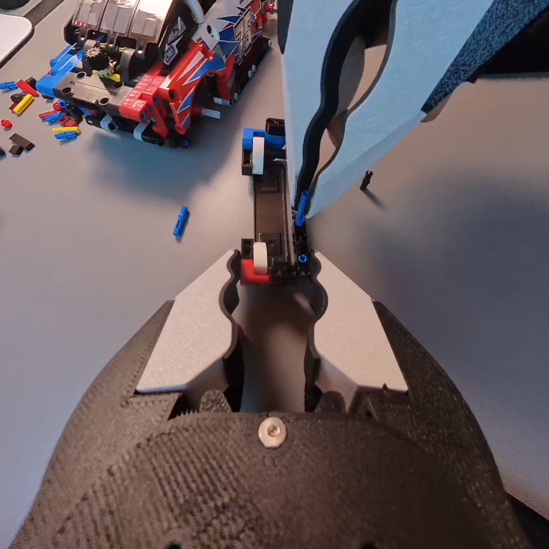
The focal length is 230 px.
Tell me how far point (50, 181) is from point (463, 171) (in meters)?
0.335

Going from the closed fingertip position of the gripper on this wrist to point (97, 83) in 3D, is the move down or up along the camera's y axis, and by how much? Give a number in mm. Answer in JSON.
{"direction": "up", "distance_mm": 118}

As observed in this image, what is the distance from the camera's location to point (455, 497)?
0.042 metres

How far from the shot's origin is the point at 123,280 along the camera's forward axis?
16.3cm

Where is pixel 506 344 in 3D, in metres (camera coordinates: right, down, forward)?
(0.138, 0.041, 0.137)

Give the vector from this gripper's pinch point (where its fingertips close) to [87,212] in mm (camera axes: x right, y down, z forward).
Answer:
(-149, -35, 30)

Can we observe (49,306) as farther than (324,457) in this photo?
Yes

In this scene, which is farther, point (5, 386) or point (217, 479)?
point (5, 386)

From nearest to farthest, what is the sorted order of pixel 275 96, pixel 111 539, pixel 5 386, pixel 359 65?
pixel 111 539, pixel 359 65, pixel 5 386, pixel 275 96

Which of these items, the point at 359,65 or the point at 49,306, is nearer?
the point at 359,65

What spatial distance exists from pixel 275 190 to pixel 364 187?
0.220 ft

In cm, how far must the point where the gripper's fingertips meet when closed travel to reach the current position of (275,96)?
16.4

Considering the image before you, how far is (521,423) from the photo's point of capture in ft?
0.407

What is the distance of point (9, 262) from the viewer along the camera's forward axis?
0.171 metres

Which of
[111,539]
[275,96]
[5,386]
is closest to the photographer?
[111,539]

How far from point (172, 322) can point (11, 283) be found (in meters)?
0.173

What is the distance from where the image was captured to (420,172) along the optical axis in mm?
179

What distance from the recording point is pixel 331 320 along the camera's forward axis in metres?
0.084

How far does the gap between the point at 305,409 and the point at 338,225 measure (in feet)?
0.401

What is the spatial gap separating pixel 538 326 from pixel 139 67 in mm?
309

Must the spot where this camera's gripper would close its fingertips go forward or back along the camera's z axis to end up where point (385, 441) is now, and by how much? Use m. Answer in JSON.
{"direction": "back", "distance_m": 0.104}

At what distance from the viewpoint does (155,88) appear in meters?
0.155

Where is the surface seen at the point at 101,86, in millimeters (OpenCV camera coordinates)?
(-119, -129, 158)

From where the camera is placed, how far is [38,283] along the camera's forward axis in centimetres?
16.5

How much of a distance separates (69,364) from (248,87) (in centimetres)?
26.8

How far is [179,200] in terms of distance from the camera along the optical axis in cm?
18.3

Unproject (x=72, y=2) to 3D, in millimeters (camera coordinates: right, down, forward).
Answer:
(-247, -334, 282)
